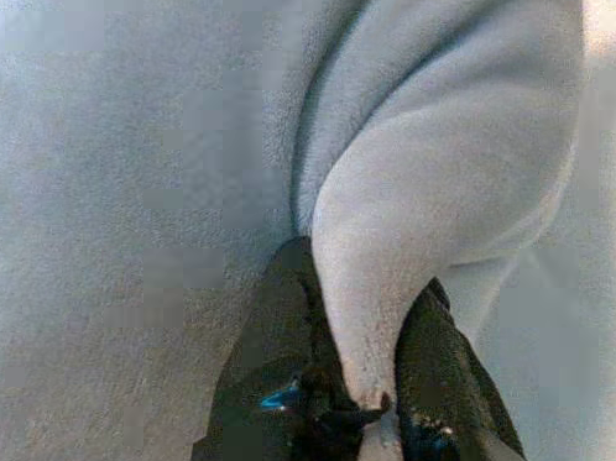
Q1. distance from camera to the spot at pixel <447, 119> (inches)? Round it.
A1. About 3 inches from the camera.

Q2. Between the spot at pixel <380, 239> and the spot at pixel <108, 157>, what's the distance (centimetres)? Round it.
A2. That's roughly 5 centimetres.

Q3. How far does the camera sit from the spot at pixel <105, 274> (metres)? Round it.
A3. About 0.09 metres from the camera.

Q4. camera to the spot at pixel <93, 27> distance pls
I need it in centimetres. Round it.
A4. Roughly 9 centimetres from the viewpoint.

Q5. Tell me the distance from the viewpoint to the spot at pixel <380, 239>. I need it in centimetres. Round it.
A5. It's about 7 centimetres away.

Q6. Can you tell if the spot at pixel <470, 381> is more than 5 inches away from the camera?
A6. Nope.

